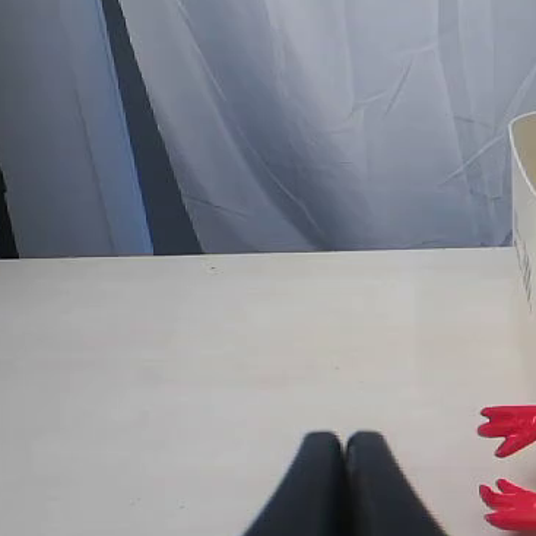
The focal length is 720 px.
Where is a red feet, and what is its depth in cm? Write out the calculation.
Position in the image: (520, 424)
Opposite edges: (518, 406), (519, 448)
Size in pixels = √((519 - 518)² + (448 - 406)²) = 42 px
Real size ≈ 2.2 cm
Depth = focal length × real size / size in pixels = 720 × 2.2 / 42 = 37.7 cm
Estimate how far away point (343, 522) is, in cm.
9.9
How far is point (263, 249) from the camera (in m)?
0.974
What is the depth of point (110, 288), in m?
0.643
